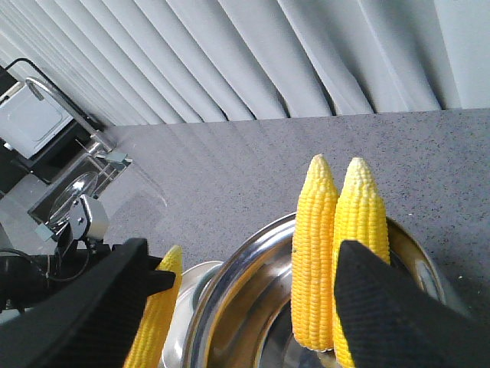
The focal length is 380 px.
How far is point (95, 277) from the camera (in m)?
0.090
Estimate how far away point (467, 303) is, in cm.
37.6
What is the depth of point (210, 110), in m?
1.074
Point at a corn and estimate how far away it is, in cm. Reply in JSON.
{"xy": [314, 230], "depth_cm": 34.3}
